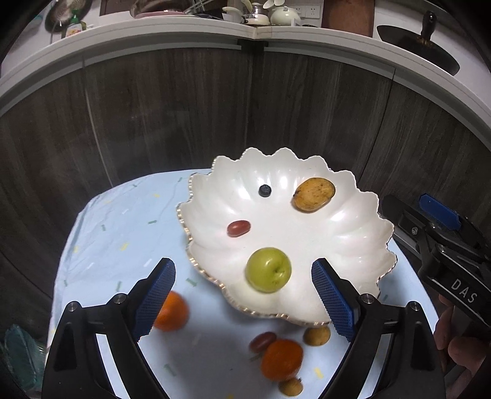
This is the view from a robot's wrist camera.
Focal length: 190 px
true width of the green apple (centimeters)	5.0
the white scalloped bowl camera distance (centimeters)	26.2
